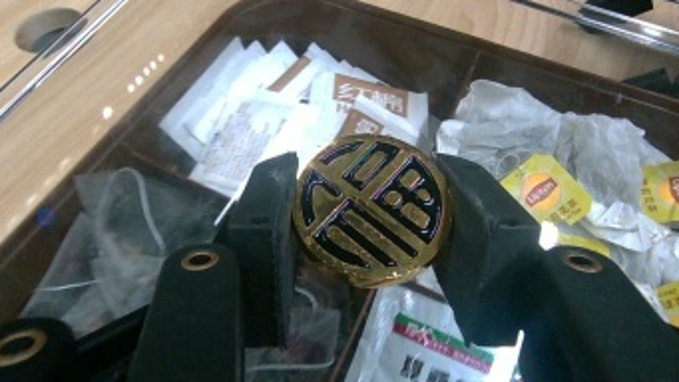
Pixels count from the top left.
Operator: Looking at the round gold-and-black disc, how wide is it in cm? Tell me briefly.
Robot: Looks like 3.2cm.
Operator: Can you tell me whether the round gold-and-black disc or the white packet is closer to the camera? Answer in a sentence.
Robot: I'd say the round gold-and-black disc.
